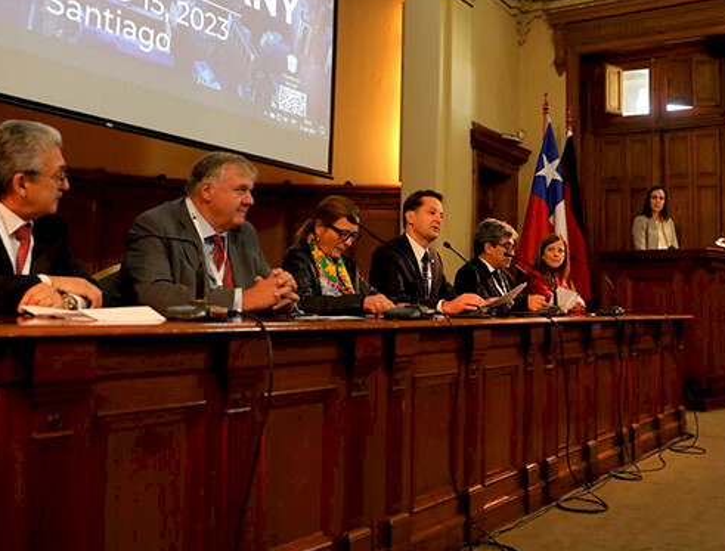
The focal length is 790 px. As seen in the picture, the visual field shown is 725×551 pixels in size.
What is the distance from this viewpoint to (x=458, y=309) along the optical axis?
9.46ft

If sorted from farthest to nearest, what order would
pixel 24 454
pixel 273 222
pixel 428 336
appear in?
pixel 273 222 > pixel 428 336 > pixel 24 454

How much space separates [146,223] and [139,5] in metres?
1.72

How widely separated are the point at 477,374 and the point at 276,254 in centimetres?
369

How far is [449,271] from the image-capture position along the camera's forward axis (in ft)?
20.9

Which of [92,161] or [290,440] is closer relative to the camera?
[290,440]

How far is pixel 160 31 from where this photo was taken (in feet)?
12.1

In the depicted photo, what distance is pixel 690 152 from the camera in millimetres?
7186

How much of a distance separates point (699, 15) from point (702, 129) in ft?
3.23

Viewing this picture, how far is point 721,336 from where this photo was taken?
5.70m

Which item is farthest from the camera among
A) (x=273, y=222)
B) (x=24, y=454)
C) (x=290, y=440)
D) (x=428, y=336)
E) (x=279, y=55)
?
(x=273, y=222)

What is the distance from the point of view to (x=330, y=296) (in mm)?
2784

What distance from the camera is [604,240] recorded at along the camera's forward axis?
24.5ft

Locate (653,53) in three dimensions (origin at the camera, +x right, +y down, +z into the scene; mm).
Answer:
(2658, -2030, 7335)

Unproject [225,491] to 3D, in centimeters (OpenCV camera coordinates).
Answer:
(-29, 45, 168)

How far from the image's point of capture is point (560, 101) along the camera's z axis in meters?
7.36

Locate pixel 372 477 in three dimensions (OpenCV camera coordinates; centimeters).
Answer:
(3, 53, 210)

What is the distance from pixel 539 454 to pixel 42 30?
2.63 metres

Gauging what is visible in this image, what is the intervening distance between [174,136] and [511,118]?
433cm

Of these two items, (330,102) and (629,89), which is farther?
(629,89)

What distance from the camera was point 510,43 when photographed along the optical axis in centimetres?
738

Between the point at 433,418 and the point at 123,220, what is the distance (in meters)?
3.25

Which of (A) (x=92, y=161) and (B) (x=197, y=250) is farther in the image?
(A) (x=92, y=161)
